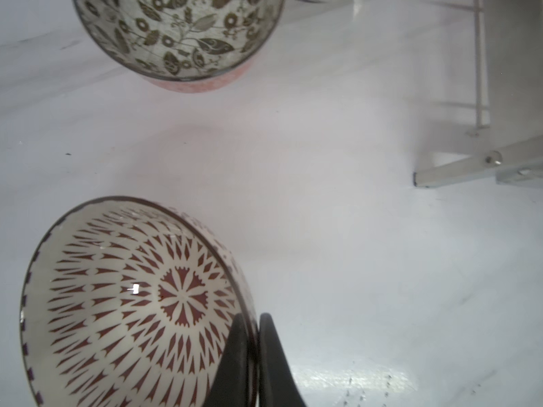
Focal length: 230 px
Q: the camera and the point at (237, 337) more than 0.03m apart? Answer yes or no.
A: Yes.
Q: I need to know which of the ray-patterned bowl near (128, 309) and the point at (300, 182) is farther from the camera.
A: The point at (300, 182).
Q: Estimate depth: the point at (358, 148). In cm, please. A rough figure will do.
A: 18cm.
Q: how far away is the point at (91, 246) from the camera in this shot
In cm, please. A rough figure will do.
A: 11cm.
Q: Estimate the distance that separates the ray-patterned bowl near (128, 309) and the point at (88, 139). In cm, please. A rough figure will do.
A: 12cm.
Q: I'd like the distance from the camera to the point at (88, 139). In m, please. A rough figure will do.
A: 0.16m.
